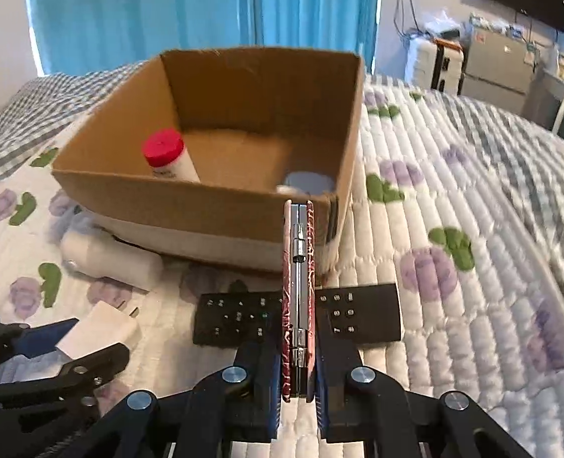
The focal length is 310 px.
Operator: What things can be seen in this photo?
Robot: There is an open cardboard box, a white bottle with a red cap, a black remote control, a white cylinder, a pale block, a thin pink-edged item, black grippers, a floral quilt and a blue curtain.
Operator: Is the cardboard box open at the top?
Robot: Yes, it's open.
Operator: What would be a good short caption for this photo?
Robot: Robot gripper working over a flowery quilt
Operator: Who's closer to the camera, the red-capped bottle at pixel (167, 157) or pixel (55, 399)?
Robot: Should be pixel (55, 399).
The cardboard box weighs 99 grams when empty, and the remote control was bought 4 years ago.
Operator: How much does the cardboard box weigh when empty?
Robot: The cardboard box weighs 99 grams when empty.
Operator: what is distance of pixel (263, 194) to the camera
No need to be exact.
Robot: 154 millimetres or so.
